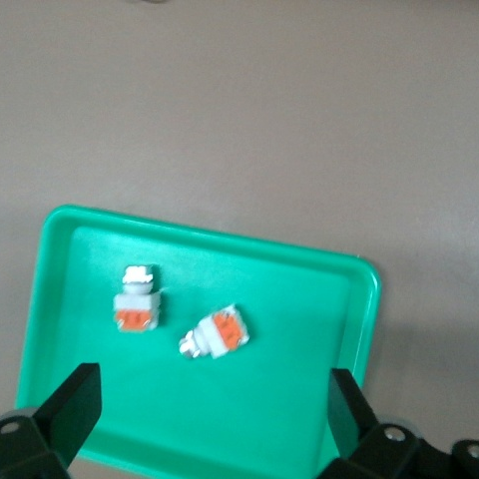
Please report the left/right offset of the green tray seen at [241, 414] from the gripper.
1.2 cm right
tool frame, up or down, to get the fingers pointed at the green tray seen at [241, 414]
down
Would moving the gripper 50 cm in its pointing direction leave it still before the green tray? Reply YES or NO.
NO
